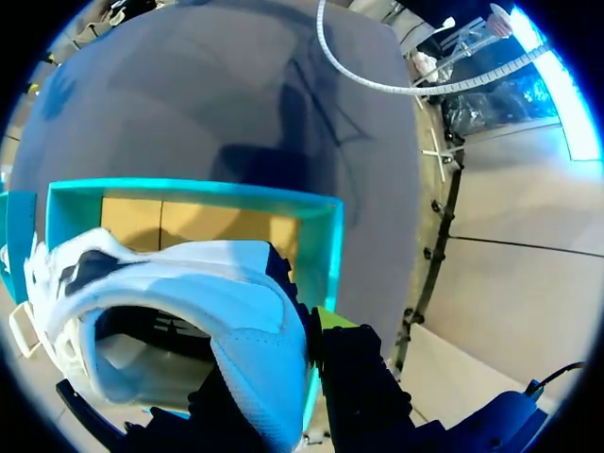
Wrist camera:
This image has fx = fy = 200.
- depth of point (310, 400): 16.6 cm.
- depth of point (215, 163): 26.7 cm.
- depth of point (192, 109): 25.1 cm.
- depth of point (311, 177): 29.8 cm.
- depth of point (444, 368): 78.1 cm.
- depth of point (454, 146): 136.3 cm.
